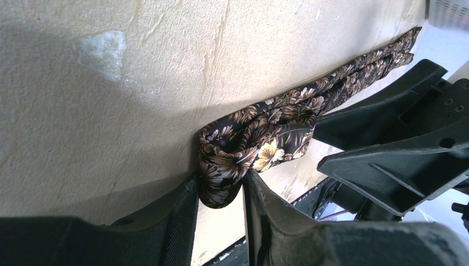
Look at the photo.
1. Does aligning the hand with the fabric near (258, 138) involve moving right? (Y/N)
Y
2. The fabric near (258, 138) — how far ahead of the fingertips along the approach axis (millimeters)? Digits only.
16
